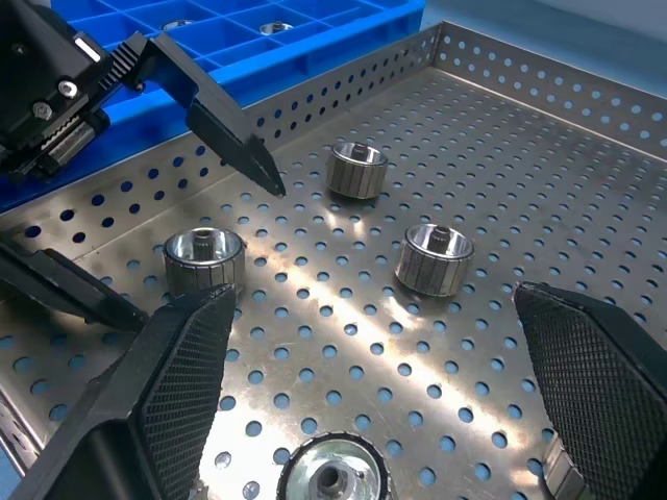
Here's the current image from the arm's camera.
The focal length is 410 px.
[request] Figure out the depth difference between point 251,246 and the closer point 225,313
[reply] 142 millimetres
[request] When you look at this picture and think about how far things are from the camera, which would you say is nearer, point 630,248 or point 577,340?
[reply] point 577,340
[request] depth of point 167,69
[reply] 177 millimetres
